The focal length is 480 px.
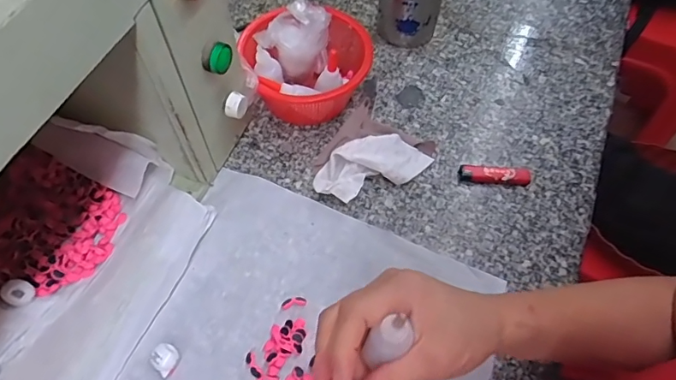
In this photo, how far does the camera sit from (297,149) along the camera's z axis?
554 millimetres

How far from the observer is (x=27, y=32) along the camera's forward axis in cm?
24.9

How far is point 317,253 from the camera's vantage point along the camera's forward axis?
0.484 m

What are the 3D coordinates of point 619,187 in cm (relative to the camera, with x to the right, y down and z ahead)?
(44.9, -0.5, 75.9)

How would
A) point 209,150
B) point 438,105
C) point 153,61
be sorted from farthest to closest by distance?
point 438,105 > point 209,150 > point 153,61

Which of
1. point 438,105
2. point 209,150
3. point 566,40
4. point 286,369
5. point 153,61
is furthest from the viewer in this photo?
point 566,40

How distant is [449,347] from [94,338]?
0.325 m

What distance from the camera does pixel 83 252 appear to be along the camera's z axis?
1.487 feet

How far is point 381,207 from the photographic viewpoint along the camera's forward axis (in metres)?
0.514

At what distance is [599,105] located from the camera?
0.592 m

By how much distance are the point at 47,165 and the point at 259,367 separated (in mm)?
297

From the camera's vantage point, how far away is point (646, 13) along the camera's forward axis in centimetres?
104.3

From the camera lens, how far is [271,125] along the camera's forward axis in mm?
571

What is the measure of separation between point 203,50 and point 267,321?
25.1 cm

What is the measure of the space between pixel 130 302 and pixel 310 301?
0.167 meters

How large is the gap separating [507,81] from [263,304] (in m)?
0.410

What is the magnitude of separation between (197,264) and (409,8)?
0.391 metres

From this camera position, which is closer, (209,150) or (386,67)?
(209,150)

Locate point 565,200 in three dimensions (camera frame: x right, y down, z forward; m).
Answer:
(0.249, 0.012, 0.522)

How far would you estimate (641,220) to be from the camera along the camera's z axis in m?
0.730

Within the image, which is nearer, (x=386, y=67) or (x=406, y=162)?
(x=406, y=162)

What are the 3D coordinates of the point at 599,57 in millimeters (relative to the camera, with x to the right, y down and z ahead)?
(348, -176, 635)

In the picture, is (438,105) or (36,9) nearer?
(36,9)
